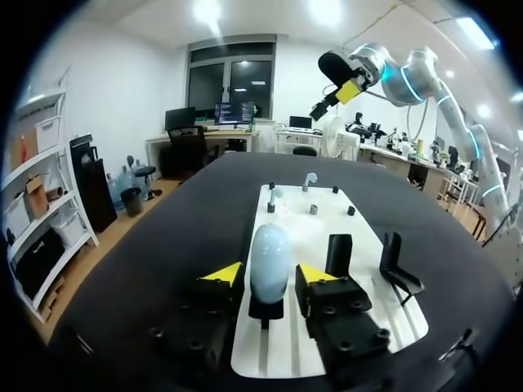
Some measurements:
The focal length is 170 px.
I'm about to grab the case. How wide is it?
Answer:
2.4 cm
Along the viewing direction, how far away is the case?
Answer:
9.3 cm
